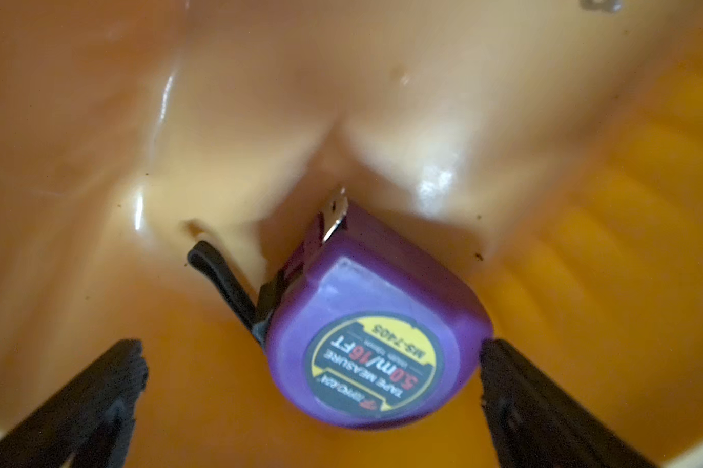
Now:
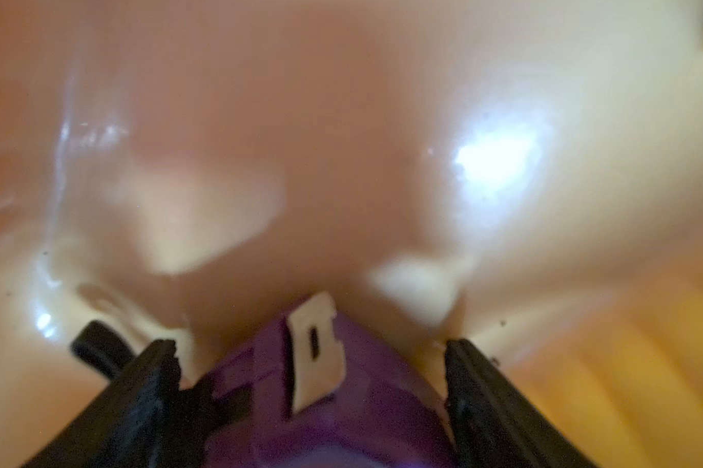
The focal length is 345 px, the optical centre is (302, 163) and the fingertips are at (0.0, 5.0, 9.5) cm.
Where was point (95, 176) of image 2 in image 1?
[185, 120]
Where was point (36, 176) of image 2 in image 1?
[150, 106]
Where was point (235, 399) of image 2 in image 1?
[294, 272]
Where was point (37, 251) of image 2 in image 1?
[141, 171]
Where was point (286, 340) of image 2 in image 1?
[320, 218]
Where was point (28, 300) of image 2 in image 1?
[132, 213]
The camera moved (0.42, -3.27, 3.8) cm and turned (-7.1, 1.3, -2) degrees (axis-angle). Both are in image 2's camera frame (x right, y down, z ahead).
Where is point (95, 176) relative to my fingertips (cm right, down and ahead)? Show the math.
Match in image 1: (185, 120)
Lens distortion: small
Without the rotation = (185, 120) rotated by (7.1, -1.3, 2) degrees = (176, 71)
Disparity in y = 71 - 176 = -105 px
Pixels from centre = 71 - 163 = -92 px
Depth = (focal length × move down - pixels from centre × move ahead) / disparity = (345 × (-3.27) - (-92) × 3.8) / (-105) = (-1128.15 - (-349.6)) / (-105) = -778.55 / (-105) = 7.4 cm
Right of the camera = (x - centre x) × depth / focal length = (95 - 302) × 7.4 / 345 = -4.4 cm
Down from the camera = (y - centre y) × depth / focal length = (176 - 163) × 7.4 / 345 = 0.3 cm
From the fingertips = (right, down, depth) - fingertips = (-4.4, 0.3, 7.4) - (0.0, 5.0, 9.5) = (-4.4, -4.7, -2.1) cm
Between the fingers? no
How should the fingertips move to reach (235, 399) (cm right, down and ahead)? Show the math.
Match in image 1: (294, 272)
Lens distortion: small
Without the rotation = (294, 272) rotated by (7.1, -1.3, 2) degrees = (284, 226)
Disparity in y = 226 - 399 = -173 px
Pixels from centre = 226 - 163 = 63 px
Depth = (focal length × move down - pixels from centre × move ahead) / disparity = (345 × (-3.27) - 63 × 3.8) / (-173) = (-1128.15 - 239.4) / (-173) = -1367.55 / (-173) = 7.9 cm
Right of the camera ≈ -1.5 cm
Down from the camera ≈ 5.1 cm
From the fingertips = (right, down, depth) - fingertips = (-1.5, 5.1, 7.9) - (0.0, 5.0, 9.5) = (-1.5, 0.1, -1.6) cm
Between the fingers? yes
